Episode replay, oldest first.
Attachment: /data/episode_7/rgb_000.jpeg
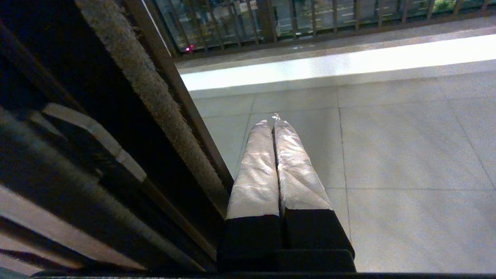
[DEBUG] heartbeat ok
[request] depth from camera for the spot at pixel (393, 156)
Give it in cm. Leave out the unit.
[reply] 127
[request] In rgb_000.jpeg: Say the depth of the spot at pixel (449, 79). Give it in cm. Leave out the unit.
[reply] 145
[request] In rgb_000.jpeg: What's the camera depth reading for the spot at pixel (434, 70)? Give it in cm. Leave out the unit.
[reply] 146
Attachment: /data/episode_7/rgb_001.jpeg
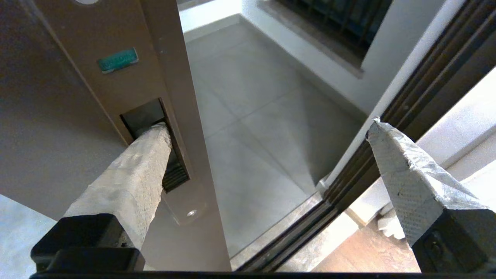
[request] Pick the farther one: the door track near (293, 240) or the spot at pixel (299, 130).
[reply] spot at pixel (299, 130)
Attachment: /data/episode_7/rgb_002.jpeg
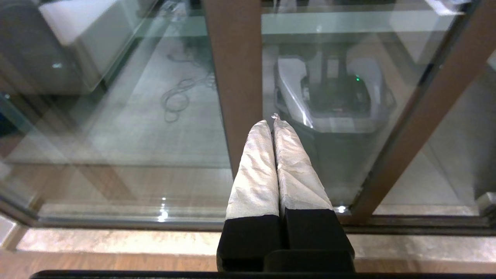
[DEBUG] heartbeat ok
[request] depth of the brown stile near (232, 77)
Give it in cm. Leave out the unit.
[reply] 46
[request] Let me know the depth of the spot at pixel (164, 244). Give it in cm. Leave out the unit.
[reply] 109
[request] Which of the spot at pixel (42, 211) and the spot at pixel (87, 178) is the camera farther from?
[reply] spot at pixel (42, 211)
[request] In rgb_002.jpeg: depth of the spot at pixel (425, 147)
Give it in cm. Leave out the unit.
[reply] 73
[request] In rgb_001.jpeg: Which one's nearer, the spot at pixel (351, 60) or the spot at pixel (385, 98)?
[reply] spot at pixel (385, 98)
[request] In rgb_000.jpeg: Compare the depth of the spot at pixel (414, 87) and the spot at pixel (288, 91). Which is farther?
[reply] spot at pixel (288, 91)
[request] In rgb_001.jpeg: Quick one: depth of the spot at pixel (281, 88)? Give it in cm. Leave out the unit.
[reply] 162
